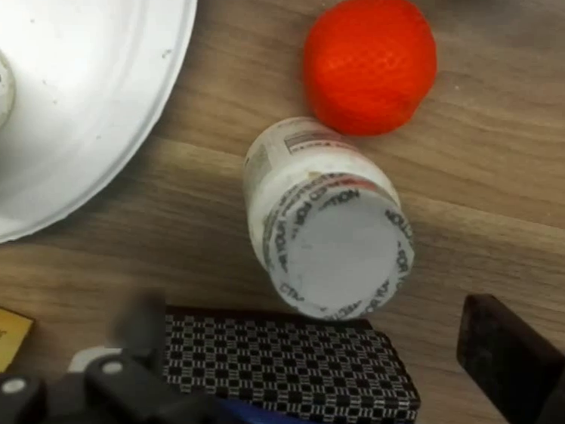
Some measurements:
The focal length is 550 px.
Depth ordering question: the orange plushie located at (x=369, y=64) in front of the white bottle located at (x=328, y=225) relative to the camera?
no
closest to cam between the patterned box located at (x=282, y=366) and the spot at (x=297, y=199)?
spot at (x=297, y=199)
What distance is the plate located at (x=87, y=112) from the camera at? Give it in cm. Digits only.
20.1
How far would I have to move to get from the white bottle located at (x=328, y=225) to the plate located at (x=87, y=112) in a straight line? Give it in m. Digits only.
0.111
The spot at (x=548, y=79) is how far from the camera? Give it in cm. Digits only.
22.7
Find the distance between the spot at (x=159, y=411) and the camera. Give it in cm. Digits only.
9.1
